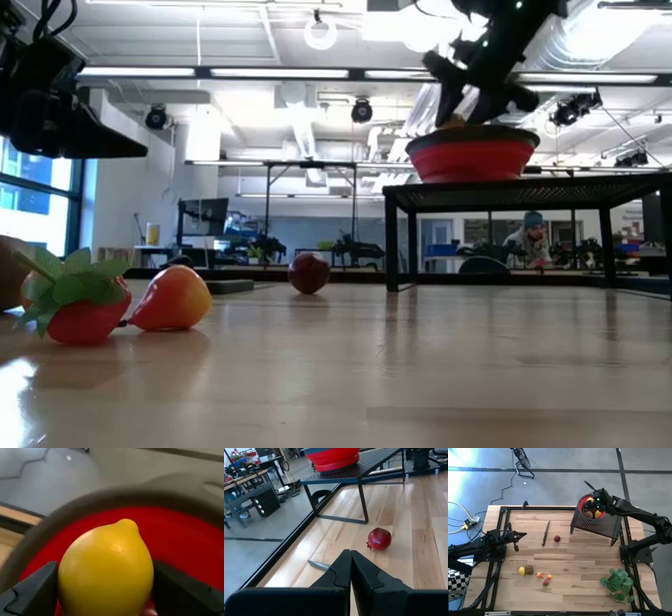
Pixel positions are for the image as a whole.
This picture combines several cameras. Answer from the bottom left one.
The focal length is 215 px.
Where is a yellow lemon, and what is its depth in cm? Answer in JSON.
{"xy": [107, 577], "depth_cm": 8.2}
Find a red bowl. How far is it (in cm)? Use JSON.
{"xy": [221, 567], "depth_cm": 15.2}
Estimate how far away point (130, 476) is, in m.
1.64
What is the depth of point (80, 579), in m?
0.08
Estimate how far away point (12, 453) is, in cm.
194.5
